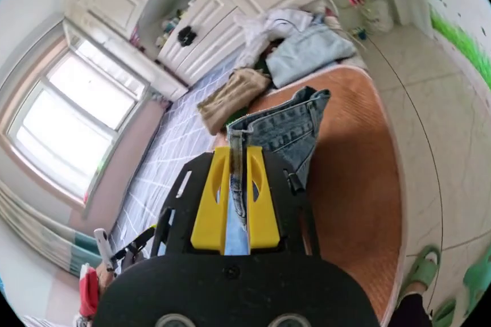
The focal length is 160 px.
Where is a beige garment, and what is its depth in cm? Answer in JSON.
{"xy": [243, 86], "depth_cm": 74.2}
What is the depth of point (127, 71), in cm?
150.9
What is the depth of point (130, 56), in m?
1.389
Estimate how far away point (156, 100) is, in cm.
210.5
